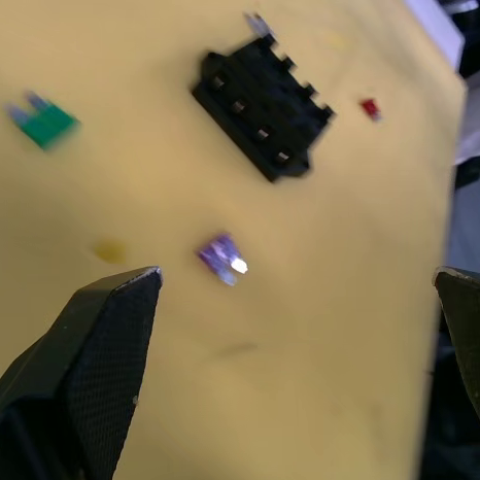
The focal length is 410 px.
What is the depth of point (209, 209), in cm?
18.9
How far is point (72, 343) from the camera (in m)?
0.062
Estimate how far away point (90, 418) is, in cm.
6.2
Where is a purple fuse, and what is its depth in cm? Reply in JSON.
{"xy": [224, 258], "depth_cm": 18.2}
